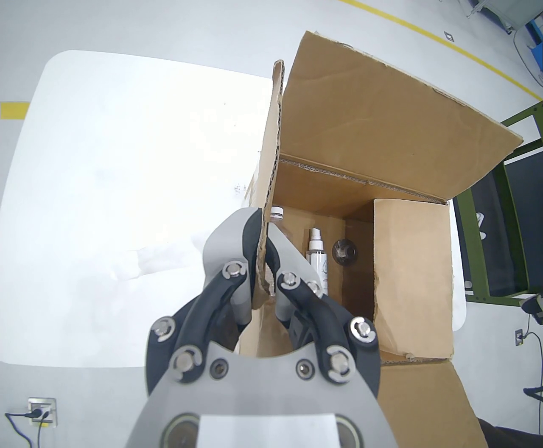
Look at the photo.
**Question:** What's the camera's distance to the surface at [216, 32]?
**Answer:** The distance from the camera to the surface at [216, 32] is 119.2 cm.

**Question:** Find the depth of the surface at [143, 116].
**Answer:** The distance from the camera to the surface at [143, 116] is 37.4 cm.

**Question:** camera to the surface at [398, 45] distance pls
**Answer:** Along the camera's viewing axis, the surface at [398, 45] is 171.4 cm out.

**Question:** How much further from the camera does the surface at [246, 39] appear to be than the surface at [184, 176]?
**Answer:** The depth gap between the surface at [184, 176] and the farther surface at [246, 39] is 87.5 cm.

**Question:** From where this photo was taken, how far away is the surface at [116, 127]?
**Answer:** Along the camera's viewing axis, the surface at [116, 127] is 35.8 cm out.

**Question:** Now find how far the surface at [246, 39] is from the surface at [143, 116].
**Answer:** Measured point to point, the surface at [143, 116] and the surface at [246, 39] are 132.6 cm apart.

